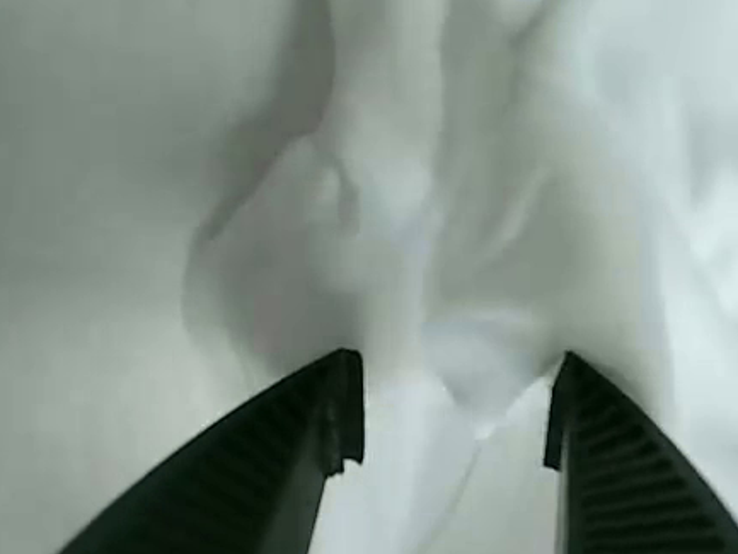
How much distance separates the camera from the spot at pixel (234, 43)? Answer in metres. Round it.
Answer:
about 0.12 m
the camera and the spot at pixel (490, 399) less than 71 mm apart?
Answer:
no
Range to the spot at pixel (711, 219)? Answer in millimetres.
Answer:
about 131 mm
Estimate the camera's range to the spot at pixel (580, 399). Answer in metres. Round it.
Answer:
about 0.12 m
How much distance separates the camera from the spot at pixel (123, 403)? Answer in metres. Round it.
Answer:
about 0.14 m
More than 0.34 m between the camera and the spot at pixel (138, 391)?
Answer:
no
